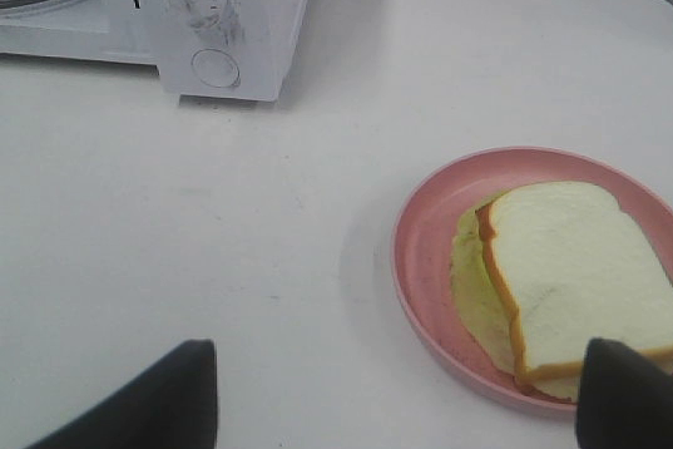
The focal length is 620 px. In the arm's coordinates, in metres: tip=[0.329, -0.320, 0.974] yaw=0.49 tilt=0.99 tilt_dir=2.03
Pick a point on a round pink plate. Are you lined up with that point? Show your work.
Round pink plate: pixel (425, 240)
Going straight down, the gripper lands: below the image
Gap right in the image ≈ 0.037 m
Gap up in the image ≈ 0.203 m
Image right, in the arm's axes = (cos(yaw), sin(yaw)) = (cos(0.49), sin(0.49)) = (0.882, 0.471)
Image up, in the arm's axes = (-sin(yaw), cos(yaw)) = (-0.471, 0.882)
Move = gap right × image right + gap up × image up = 0.037 × (0.882, 0.471) + 0.203 × (-0.471, 0.882) = (-0.063, 0.196) m
New position = tip + move = (0.329, -0.320) + (-0.063, 0.196) = (0.266, -0.124) m
Distance to move = √((-0.063)² + 0.196²) = 0.206 m
Lined up (within 0.02 m)? 0.206 ≥ 0.02, so no
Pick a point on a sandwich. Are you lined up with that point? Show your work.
Sandwich: pixel (579, 274)
Going straight down, the gripper lands: below the image
Gap right in the image ≈ 0.123 m
Gap up in the image ≈ 0.150 m
Image right, in the arm's axes = (cos(yaw), sin(yaw)) = (cos(0.49), sin(0.49)) = (0.882, 0.471)
Image up, in the arm's axes = (-sin(yaw), cos(yaw)) = (-0.471, 0.882)
Move = gap right × image right + gap up × image up = 0.123 × (0.882, 0.471) + 0.150 × (-0.471, 0.882) = (0.038, 0.190) m
New position = tip + move = (0.329, -0.320) + (0.038, 0.190) = (0.367, -0.130) m
Distance to move = √(0.038² + 0.190²) = 0.194 m
Lined up (within 0.02 m)? 0.194 ≥ 0.02, so no
